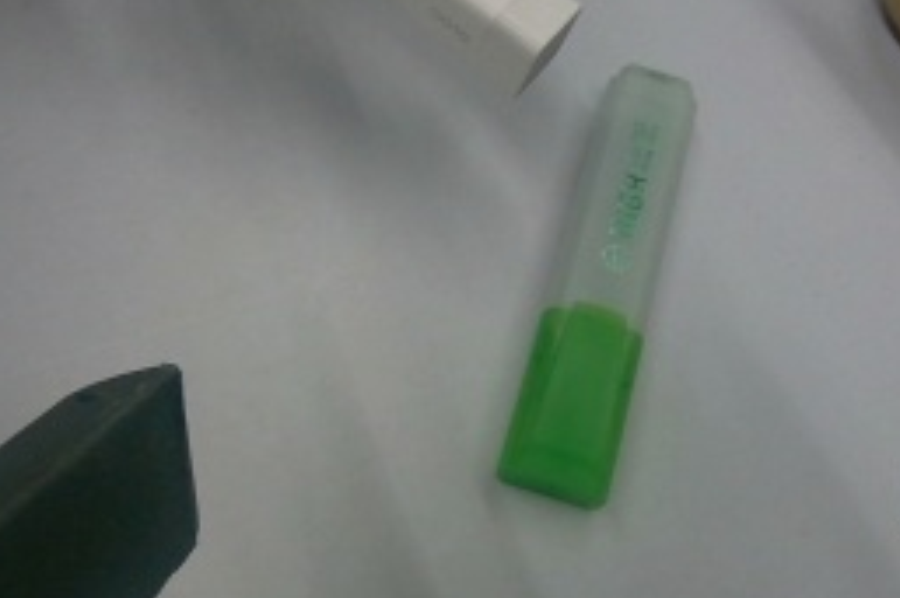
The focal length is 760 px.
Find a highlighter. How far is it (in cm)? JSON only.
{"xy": [565, 435], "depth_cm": 16.0}
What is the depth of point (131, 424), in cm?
7.9
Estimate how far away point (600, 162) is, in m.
0.193
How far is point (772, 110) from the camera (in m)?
0.224
